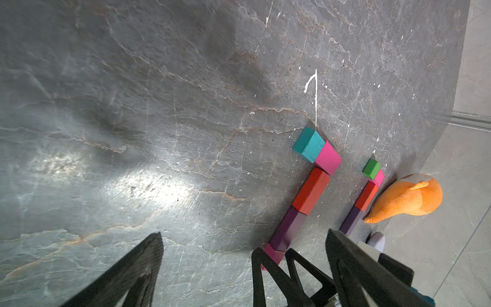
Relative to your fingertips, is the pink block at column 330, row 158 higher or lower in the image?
The pink block at column 330, row 158 is higher in the image.
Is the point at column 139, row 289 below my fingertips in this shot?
Yes.
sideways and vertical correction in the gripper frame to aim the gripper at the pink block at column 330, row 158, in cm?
The in-plane displacement from the gripper axis to the pink block at column 330, row 158 amounts to 11.1 cm to the right and 2.4 cm down.
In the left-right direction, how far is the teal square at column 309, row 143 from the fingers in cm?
I need to move sideways to line up with the teal square at column 309, row 143, and the move is 7.1 cm to the right.
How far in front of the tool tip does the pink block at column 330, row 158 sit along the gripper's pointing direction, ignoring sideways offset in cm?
For the fingertips to be even with the pink block at column 330, row 158, the arm must advance 13.0 cm.
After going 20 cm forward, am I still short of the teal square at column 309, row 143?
no
